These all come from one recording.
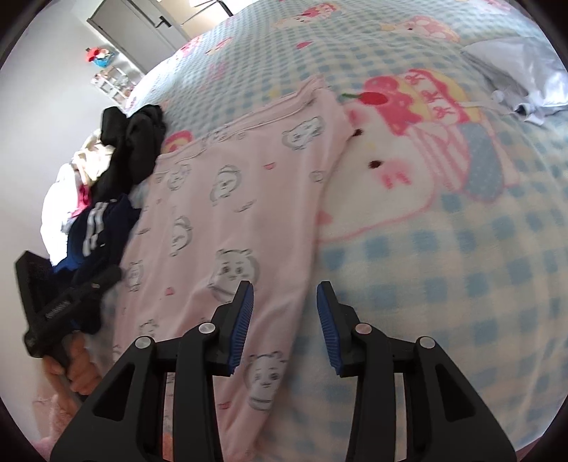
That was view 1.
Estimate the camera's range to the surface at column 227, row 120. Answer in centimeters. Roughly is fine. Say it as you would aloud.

Twenty-seven centimetres.

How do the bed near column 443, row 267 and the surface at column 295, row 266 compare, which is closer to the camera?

The bed near column 443, row 267.

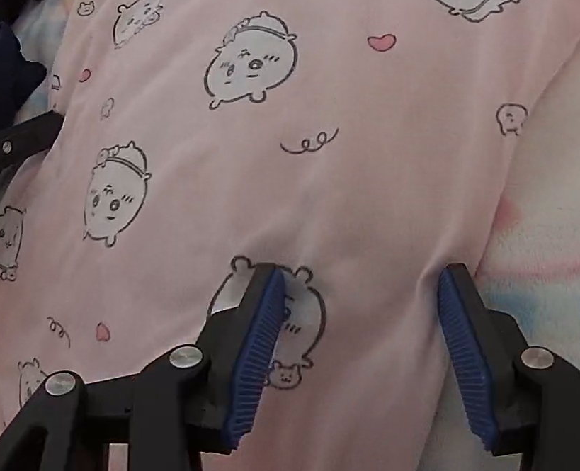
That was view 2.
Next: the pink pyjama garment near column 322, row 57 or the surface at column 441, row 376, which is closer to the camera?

The surface at column 441, row 376.

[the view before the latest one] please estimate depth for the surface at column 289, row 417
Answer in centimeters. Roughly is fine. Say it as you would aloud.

Ten centimetres.

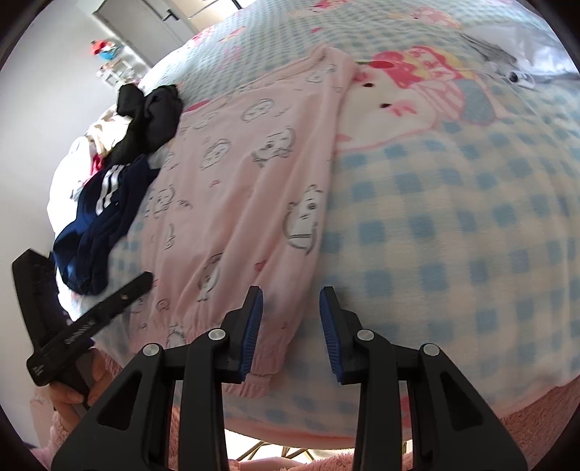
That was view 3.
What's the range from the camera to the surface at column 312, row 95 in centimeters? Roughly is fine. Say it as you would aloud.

Nineteen centimetres.

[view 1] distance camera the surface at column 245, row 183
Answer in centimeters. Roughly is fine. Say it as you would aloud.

Nineteen centimetres.

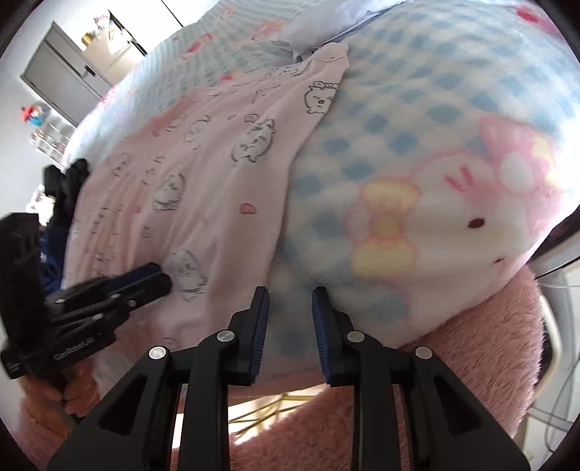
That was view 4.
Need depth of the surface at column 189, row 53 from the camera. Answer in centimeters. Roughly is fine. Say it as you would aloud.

Forty-eight centimetres.

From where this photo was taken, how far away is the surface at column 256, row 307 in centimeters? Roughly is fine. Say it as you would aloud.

Ten centimetres.

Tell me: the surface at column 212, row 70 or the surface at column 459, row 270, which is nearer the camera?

The surface at column 459, row 270.

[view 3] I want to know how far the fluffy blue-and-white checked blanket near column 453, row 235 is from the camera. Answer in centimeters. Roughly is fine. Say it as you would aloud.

Ten centimetres.

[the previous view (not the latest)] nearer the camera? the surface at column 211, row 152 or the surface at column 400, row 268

The surface at column 400, row 268.

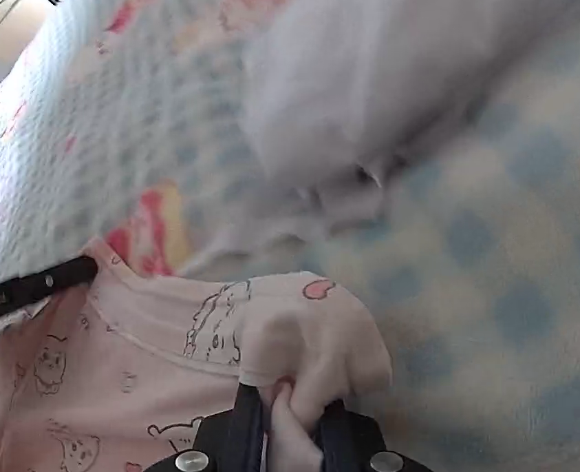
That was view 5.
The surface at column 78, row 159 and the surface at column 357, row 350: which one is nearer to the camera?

The surface at column 357, row 350.

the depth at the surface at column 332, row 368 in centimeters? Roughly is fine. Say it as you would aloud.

Ten centimetres.

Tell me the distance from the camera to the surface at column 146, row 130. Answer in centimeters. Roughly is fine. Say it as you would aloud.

Thirty centimetres.

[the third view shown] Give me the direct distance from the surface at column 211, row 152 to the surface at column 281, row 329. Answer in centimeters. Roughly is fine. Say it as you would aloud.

Eighteen centimetres.

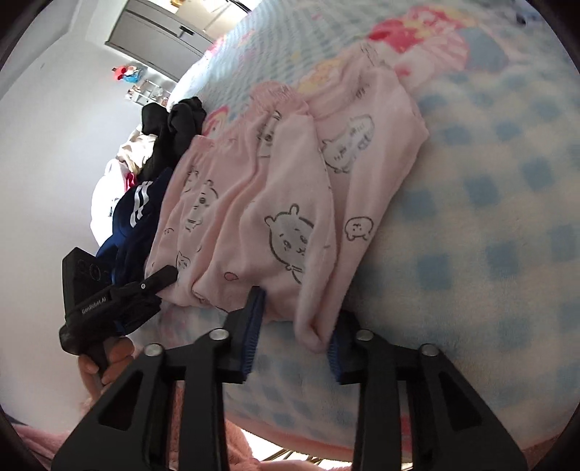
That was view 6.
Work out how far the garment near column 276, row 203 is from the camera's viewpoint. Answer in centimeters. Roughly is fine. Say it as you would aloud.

Eleven centimetres.

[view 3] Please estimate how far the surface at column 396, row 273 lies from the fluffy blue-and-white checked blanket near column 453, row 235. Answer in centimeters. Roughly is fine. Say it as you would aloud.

Four centimetres.

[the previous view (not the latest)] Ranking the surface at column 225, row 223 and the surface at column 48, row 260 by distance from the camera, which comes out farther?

The surface at column 48, row 260.

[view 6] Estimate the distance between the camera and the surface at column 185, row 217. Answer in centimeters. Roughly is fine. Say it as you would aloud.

Seventeen centimetres.

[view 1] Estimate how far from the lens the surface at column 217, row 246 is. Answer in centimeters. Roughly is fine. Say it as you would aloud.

Seventeen centimetres.

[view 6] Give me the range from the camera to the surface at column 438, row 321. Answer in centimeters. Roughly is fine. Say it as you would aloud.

Six centimetres.

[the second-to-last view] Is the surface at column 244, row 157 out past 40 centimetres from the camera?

Nope.

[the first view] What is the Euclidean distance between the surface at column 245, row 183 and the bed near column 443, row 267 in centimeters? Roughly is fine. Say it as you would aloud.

Seventeen centimetres.

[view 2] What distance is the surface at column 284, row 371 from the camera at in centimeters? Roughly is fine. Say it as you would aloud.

Twelve centimetres.

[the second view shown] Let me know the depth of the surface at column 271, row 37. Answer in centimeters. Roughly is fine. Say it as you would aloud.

Fourteen centimetres.

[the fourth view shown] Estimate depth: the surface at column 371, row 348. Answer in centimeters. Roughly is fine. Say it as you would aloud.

Seven centimetres.

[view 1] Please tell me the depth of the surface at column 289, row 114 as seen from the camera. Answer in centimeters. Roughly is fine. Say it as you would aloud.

Twenty-one centimetres.

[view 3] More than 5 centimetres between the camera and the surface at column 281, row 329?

Yep.

